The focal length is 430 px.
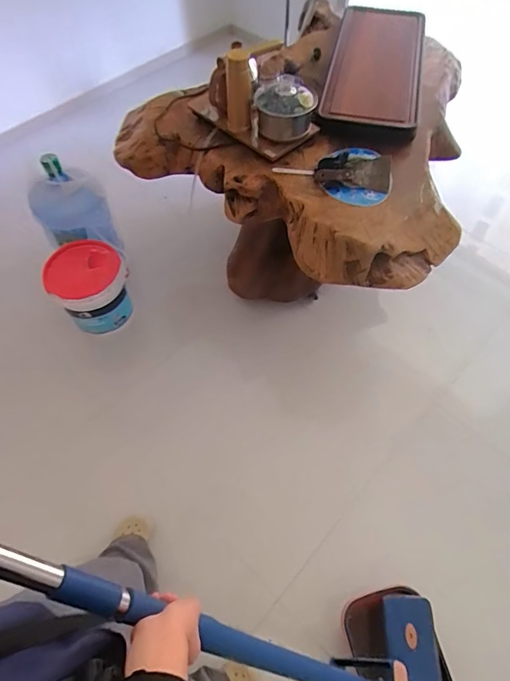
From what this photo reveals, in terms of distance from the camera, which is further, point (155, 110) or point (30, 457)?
point (30, 457)

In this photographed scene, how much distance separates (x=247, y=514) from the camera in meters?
1.769

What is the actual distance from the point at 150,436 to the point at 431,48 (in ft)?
6.120

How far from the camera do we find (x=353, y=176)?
1155mm

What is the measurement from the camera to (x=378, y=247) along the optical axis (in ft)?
3.533

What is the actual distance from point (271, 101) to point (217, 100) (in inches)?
7.68

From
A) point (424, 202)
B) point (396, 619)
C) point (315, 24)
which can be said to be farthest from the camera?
point (315, 24)

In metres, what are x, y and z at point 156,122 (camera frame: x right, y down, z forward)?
(-0.311, -0.690, 1.370)

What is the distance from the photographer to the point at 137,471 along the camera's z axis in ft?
6.214

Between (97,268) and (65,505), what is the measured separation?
1079mm

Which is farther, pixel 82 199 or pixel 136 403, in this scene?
pixel 136 403

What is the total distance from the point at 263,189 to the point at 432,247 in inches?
19.07

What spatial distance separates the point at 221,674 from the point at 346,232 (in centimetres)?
114.0

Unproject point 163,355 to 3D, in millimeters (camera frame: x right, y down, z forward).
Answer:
(-398, 65, 1888)

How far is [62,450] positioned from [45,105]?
1630 mm

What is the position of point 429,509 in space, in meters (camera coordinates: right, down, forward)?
(0.618, 0.600, 1.534)

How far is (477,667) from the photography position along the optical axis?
1235 millimetres

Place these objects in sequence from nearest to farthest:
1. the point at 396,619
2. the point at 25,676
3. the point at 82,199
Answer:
the point at 25,676, the point at 396,619, the point at 82,199

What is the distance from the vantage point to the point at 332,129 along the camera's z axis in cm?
125.2

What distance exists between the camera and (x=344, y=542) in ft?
5.202

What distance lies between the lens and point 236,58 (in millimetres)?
1081

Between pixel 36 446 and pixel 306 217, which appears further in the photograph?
pixel 36 446

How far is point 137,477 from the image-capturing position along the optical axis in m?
1.886
